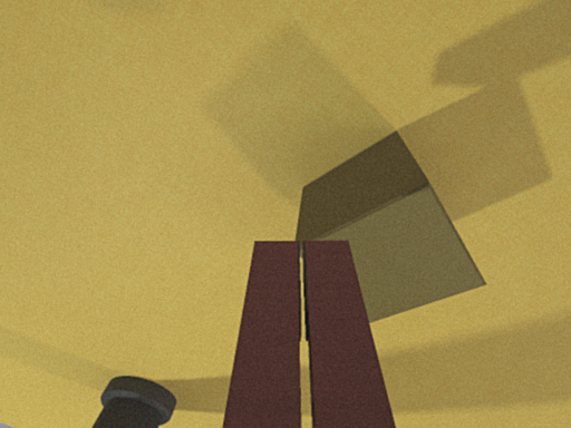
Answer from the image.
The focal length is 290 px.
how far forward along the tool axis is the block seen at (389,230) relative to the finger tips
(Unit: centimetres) 2.5 cm
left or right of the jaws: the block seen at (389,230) right
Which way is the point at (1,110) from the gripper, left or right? left
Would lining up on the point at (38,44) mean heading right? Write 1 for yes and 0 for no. 0
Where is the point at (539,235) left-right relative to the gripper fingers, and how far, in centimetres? right 15.2 cm
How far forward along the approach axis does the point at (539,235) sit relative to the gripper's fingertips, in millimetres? 76 mm
